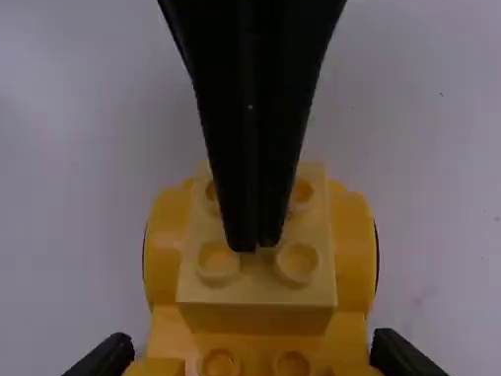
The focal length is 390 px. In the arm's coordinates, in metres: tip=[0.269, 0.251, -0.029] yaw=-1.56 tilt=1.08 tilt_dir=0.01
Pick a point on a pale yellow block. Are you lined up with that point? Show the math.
Pale yellow block: at (258, 281)
Going straight down, the gripper lands at: (256, 353)
Error right in the image: about 0.001 m
Error up in the image: about 0.004 m
Image right, in the arm's axes = (cos(yaw), sin(yaw)) = (cos(-1.56), sin(-1.56)) = (0.011, -1.000)
Image up, in the arm's axes = (-sin(yaw), cos(yaw)) = (1.000, 0.011)
Move = error right * image right + error up * image up = 0.001 * (0.011, -1.000) + 0.004 * (1.000, 0.011) = (0.004, -0.001) m
Target = tip + move = (0.269, 0.251) + (0.004, -0.001) = (0.273, 0.250) m
Length of the move = sqrt(0.004^2 + (-0.001)^2) = 0.004 m
Lined up (within 0.02 m)? 0.004 < 0.02, so yes
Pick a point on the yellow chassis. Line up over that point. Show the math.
Yellow chassis: at (258, 350)
Going straight down, the gripper lands at: (256, 353)
Error right in the image: about 0.000 m
Error up in the image: about -0.003 m
Image right, in the arm's axes = (cos(yaw), sin(yaw)) = (cos(-1.56), sin(-1.56)) = (0.011, -1.000)
Image up, in the arm's axes = (-sin(yaw), cos(yaw)) = (1.000, 0.011)
Move = error right * image right + error up * image up = 0.000 * (0.011, -1.000) + (-0.003) * (1.000, 0.011) = (-0.003, 0.000) m
Target = tip + move = (0.269, 0.251) + (-0.003, 0.000) = (0.266, 0.251) m
Length of the move = sqrt((-0.003)^2 + 0.000^2) = 0.003 m
Lined up before moving (within 0.02 m)? 0.003 < 0.02, so yes
